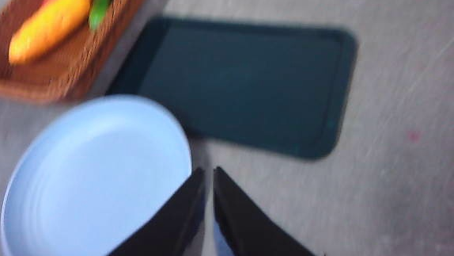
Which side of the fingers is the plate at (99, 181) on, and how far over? Left by 0.112 meters
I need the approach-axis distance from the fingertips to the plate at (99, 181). 0.208 meters
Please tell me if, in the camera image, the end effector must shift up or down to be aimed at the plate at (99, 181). Down
